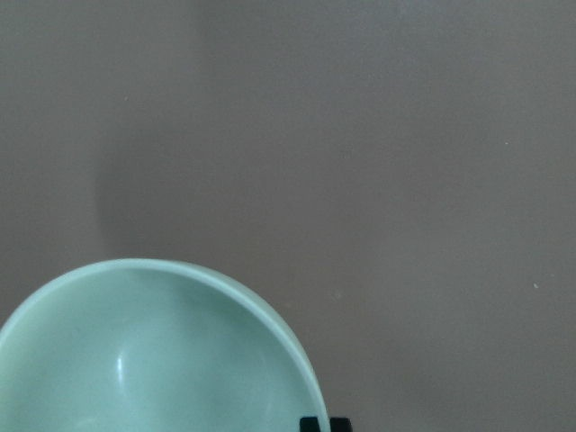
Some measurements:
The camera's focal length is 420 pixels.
Looking through the camera, the spot at pixel (49, 199) is about 30.6cm away.
The actual distance between the spot at pixel (549, 400) and the spot at pixel (220, 119) is close to 28.1cm.
The spot at pixel (222, 224) is at a depth of 28.8cm.
From the look of it, the spot at pixel (161, 85) is 28.7cm from the camera.
The z-distance from the camera to the spot at pixel (220, 119) is 28.3cm.
